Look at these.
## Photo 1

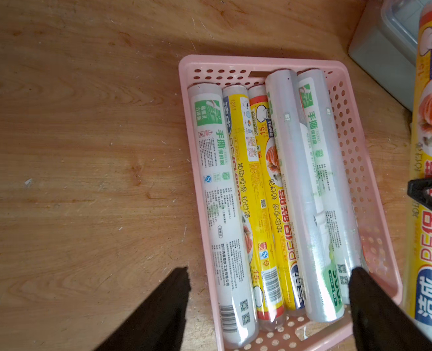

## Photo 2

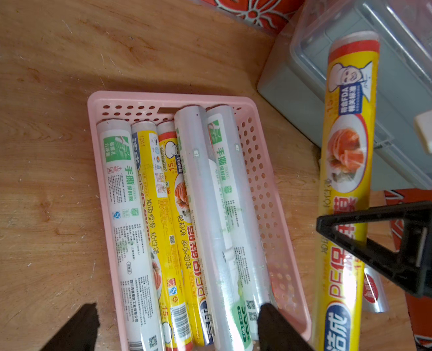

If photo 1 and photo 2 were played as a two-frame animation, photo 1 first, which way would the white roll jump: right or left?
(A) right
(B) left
B
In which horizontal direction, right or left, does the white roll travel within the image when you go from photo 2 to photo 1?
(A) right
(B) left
A
